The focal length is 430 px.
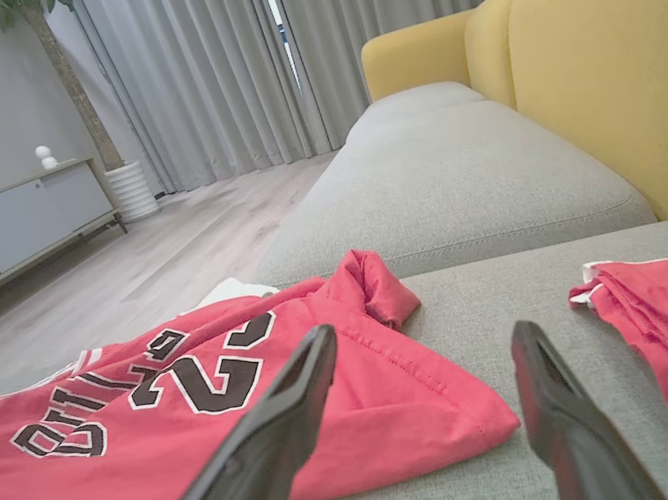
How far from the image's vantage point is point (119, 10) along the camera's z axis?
3.558 meters

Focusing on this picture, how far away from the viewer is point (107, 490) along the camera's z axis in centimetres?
22.8

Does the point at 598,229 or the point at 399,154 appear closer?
the point at 598,229

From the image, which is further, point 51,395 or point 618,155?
point 618,155

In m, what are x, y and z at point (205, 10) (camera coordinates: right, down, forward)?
(-0.876, -1.679, 3.457)

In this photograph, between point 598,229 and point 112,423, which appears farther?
point 598,229

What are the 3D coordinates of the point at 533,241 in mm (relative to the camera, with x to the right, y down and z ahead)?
(241, -13, 500)

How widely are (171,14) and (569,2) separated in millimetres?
3355

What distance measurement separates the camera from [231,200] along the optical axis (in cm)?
297.8

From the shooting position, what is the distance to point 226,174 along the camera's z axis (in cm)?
388.7

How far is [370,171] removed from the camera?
33.39 inches

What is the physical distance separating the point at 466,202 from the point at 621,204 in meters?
0.194

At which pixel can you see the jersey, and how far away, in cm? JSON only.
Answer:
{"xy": [207, 408], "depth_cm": 28.0}

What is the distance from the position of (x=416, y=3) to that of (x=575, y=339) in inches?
135.87

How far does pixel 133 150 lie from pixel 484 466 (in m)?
4.030

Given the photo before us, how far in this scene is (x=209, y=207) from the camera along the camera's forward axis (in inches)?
116.74

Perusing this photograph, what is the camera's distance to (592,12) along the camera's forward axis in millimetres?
654

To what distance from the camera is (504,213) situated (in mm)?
527
